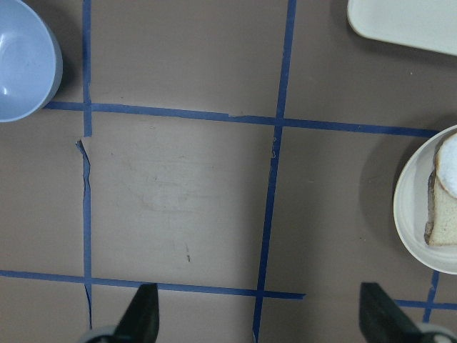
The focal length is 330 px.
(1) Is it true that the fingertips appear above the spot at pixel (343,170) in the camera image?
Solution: no
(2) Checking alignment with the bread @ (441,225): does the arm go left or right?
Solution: right
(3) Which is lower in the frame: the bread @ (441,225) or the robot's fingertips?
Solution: the robot's fingertips
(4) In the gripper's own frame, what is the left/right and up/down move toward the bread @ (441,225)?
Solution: right 0.256 meters, down 0.040 meters
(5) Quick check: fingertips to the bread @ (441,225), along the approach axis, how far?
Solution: 0.262 meters
